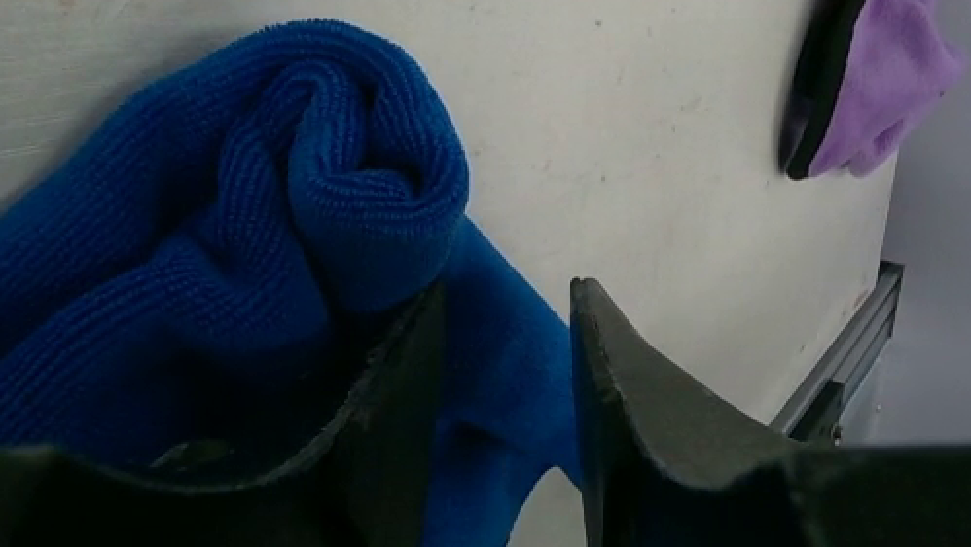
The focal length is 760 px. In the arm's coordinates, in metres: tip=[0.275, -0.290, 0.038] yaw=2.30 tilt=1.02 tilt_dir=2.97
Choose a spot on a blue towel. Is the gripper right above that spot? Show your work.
Blue towel: at (271, 195)
Going straight down, the gripper lands at: (485, 281)
Error right in the image ≈ -0.046 m
Error up in the image ≈ 0.031 m
Image right, in the arm's axes = (cos(yaw), sin(yaw)) = (cos(2.30), sin(2.30)) = (-0.666, 0.746)
Image up, in the arm's axes = (-sin(yaw), cos(yaw)) = (-0.746, -0.666)
Move = error right × image right + error up × image up = -0.046 × (-0.666, 0.746) + 0.031 × (-0.746, -0.666) = (0.008, -0.055) m
New position = tip + move = (0.275, -0.290) + (0.008, -0.055) = (0.283, -0.345) m
Length of the move = √(0.008² + (-0.055)²) = 0.056 m
Lined up (within 0.02 m)? 0.056 ≥ 0.02, so no
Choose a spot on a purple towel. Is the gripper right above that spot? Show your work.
Purple towel: at (876, 65)
Going straight down, the gripper lands at: (485, 281)
Error right in the image ≈ 0.272 m
Error up in the image ≈ 0.012 m
Image right, in the arm's axes = (cos(yaw), sin(yaw)) = (cos(2.30), sin(2.30)) = (-0.666, 0.746)
Image up, in the arm's axes = (-sin(yaw), cos(yaw)) = (-0.746, -0.666)
Move = error right × image right + error up × image up = 0.272 × (-0.666, 0.746) + 0.012 × (-0.746, -0.666) = (-0.190, 0.195) m
New position = tip + move = (0.275, -0.290) + (-0.190, 0.195) = (0.085, -0.095) m
Length of the move = √((-0.190)² + 0.195²) = 0.272 m
Lined up (within 0.02 m)? 0.272 ≥ 0.02, so no
